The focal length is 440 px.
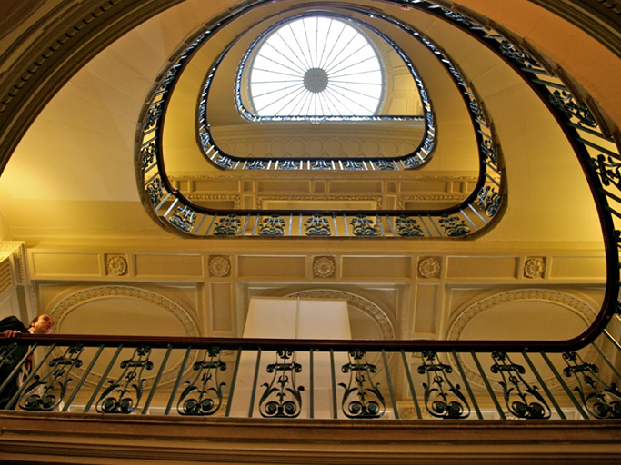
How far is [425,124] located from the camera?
1051cm

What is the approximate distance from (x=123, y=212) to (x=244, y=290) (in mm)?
2049

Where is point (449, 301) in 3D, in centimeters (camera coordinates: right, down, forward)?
(206, 104, 666)

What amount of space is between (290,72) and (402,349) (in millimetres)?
14558

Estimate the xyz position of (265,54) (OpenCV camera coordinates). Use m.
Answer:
(-1.58, -6.23, 15.34)

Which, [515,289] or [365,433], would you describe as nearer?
[365,433]

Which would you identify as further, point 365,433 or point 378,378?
point 378,378

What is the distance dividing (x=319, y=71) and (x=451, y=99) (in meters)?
8.06

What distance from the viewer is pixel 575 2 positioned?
2648 mm

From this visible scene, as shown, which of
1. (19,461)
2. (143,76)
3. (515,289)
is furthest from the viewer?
(515,289)

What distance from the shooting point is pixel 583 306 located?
6.72 meters

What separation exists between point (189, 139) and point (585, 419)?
8612mm

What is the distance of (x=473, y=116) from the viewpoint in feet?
22.5

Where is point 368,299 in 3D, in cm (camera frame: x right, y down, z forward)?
(87, 101, 668)

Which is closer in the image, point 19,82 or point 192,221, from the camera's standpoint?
point 19,82

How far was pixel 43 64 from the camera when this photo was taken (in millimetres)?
2546

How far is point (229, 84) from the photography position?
12383mm

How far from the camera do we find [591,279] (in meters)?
6.55

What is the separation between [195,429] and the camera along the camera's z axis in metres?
2.69

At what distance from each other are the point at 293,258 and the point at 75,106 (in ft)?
11.2

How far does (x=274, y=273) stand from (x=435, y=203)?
5318mm

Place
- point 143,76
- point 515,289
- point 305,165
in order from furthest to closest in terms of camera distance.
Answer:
point 305,165
point 515,289
point 143,76

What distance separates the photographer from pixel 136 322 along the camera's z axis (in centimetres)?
665
